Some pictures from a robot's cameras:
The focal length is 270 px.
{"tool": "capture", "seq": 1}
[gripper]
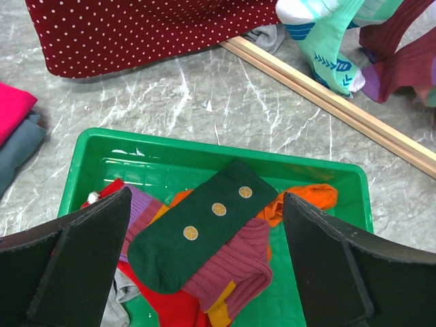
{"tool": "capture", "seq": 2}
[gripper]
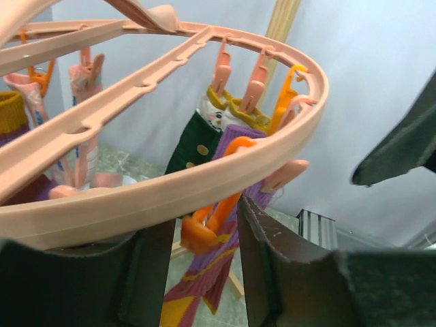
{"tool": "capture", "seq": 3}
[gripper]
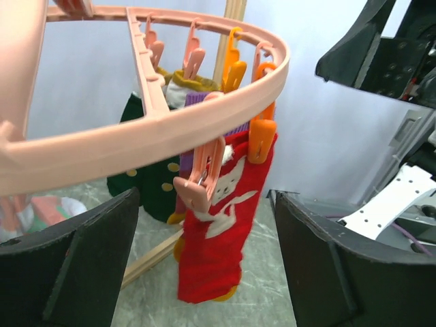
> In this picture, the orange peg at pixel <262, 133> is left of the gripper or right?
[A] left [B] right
B
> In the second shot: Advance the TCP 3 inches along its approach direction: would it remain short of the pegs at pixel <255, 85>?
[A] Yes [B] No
A
